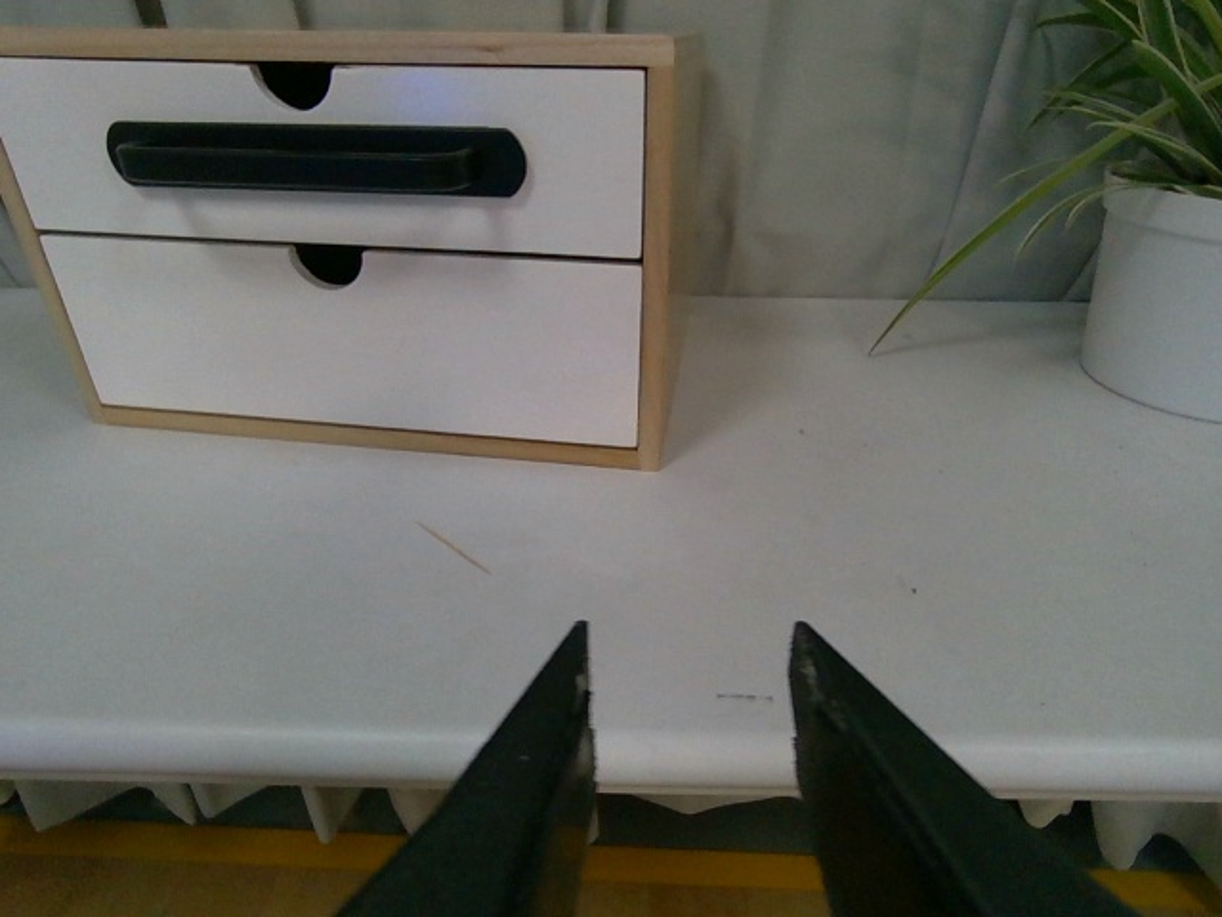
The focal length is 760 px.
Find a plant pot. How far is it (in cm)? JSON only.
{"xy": [1152, 344], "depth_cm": 47.0}
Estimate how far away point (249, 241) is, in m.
0.383
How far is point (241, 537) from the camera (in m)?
0.368
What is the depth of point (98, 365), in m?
0.434
